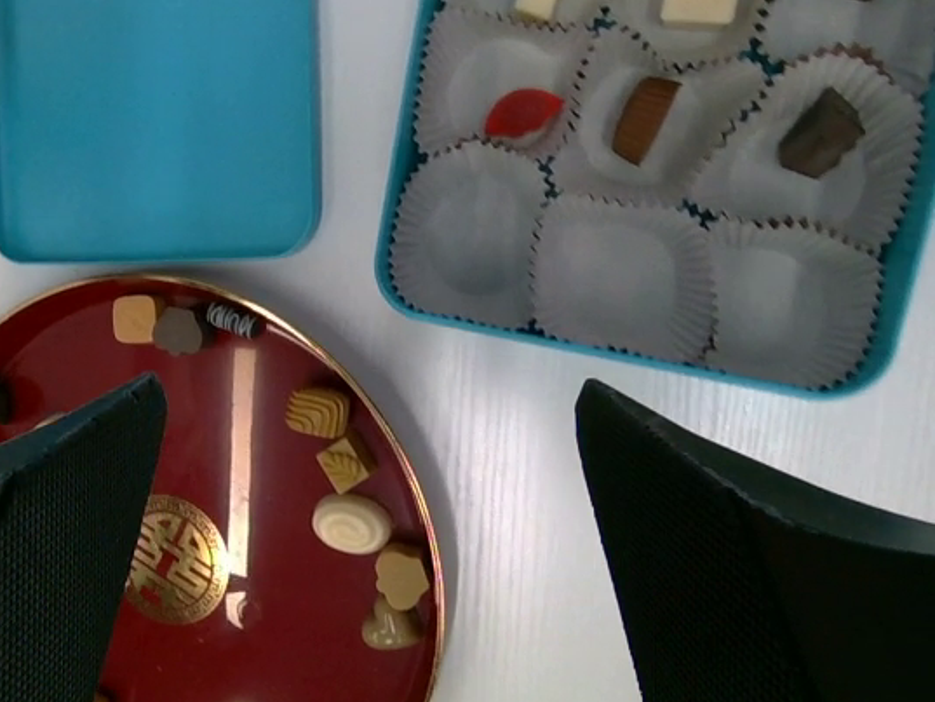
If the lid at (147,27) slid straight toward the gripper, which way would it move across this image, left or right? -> right
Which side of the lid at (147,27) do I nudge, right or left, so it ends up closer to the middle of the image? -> left
